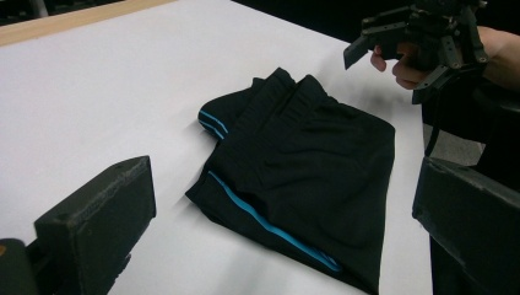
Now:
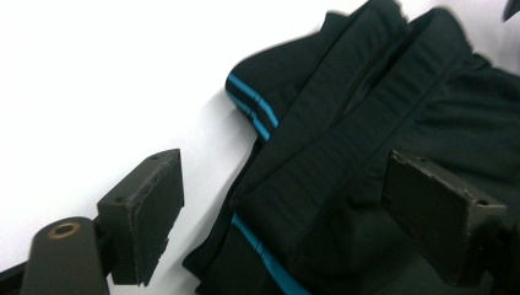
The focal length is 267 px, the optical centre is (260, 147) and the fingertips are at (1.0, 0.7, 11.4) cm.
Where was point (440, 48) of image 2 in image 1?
[310, 94]
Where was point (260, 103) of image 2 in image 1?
[218, 122]
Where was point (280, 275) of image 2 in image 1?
[232, 195]
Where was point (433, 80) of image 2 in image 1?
[308, 110]
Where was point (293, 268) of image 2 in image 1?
[239, 188]
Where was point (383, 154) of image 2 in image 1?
[284, 145]
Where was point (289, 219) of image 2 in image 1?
[236, 168]
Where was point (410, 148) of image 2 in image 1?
[299, 143]
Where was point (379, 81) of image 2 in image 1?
[282, 111]
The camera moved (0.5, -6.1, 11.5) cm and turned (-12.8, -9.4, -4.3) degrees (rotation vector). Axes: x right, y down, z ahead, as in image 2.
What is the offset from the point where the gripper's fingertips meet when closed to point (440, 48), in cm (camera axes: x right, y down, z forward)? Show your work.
In image 1: (310, 94)
Lens distortion: small
Without the rotation = (310, 94) rotated by (12.8, 9.4, 4.3) degrees = (370, 30)
Shift in x = 370 − 440 = -70 px
Pixels from centre = 370 − 260 = 110 px
Depth = (focal length × move right − pixels from centre × move ahead) / shift = (267 × 0.5 − 110 × 11.5) / (-70) = (133.5 − 1265) / (-70) = -1131.5 / (-70) = 16.2 cm
Right of the camera ≈ 11.1 cm
Down from the camera ≈ -6.0 cm
From the fingertips = (right, down, depth) − fingertips = (11.1, -6.0, 16.2) − (1.0, 0.7, 11.4) = (10.1, -6.7, 4.8) cm
Would closing now pinch that exact spot? no
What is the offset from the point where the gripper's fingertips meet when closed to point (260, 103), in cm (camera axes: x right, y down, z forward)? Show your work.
In image 1: (218, 122)
Lens distortion: small
Without the rotation = (218, 122) rotated by (12.8, 9.4, 4.3) degrees = (266, 59)
Shift in y = 59 − 103 = -44 px
Pixels from centre = 59 − 147 = -88 px
Depth = (focal length × move down − pixels from centre × move ahead) / shift = (267 × (-6.1) − (-88) × 11.5) / (-44) = (-1628.7 − (-1012)) / (-44) = -616.7 / (-44) = 14.0 cm
Right of the camera = (x − centre x) × depth / focal length = (260 − 260) × 14.0 / 267 = 0.0 cm
Down from the camera = (y − centre y) × depth / focal length = (103 − 147) × 14.0 / 267 = -2.3 cm
From the fingertips = (right, down, depth) − fingertips = (0.0, -2.3, 14.0) − (1.0, 0.7, 11.4) = (-1.0, -3.0, 2.6) cm
Would closing now pinch that exact spot? no
